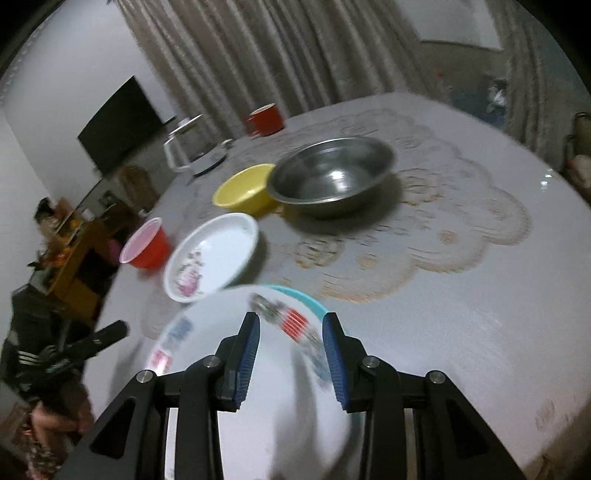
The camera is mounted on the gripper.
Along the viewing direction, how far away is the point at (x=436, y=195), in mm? 245
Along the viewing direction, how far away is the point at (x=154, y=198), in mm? 2029
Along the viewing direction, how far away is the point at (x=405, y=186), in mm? 276
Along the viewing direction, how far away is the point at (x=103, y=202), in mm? 1998
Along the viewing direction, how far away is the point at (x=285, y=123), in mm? 677
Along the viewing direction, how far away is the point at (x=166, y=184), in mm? 2016
